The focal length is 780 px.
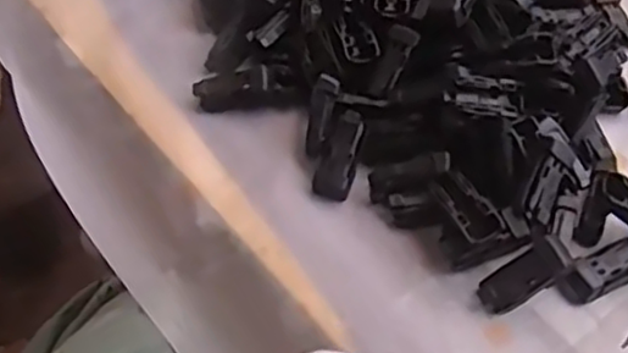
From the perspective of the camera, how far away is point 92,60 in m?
0.51

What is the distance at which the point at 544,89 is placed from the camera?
0.44 meters

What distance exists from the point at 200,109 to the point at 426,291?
17.9 cm

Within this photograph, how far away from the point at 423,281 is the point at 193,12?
24.5cm

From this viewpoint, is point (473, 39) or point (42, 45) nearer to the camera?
point (473, 39)

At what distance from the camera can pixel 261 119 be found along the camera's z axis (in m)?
0.48

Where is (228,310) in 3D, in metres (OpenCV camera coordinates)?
(-0.045, 0.072, 0.421)

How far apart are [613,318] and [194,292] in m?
0.22

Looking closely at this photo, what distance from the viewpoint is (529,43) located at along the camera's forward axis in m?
0.43

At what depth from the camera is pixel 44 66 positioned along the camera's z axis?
0.52 meters

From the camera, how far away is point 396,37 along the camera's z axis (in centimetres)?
46.7

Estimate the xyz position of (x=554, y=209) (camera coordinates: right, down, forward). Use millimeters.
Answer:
(127, 17, 410)

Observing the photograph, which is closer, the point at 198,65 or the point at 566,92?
the point at 566,92

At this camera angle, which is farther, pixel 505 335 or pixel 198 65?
pixel 198 65

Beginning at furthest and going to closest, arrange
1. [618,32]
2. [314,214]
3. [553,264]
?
[618,32] → [314,214] → [553,264]

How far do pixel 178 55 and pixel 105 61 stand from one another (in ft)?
0.16

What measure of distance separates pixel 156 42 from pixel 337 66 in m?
0.13

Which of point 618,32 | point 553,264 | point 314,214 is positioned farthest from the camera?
point 618,32

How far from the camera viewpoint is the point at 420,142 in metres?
0.43

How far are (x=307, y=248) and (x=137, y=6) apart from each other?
225 millimetres

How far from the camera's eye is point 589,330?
0.39 meters

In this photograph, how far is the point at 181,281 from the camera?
444 mm

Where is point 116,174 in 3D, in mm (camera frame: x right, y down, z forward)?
(-121, -2, 485)
